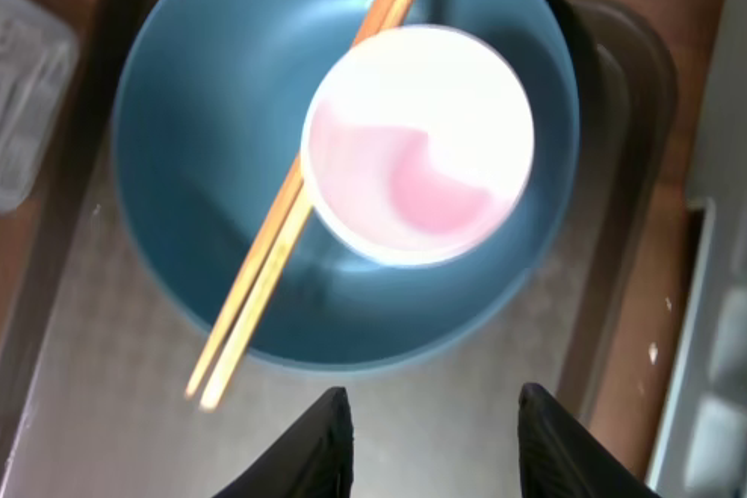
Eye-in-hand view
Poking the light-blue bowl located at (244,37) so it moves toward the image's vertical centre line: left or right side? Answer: left
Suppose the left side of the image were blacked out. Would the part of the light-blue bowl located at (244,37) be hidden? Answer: yes
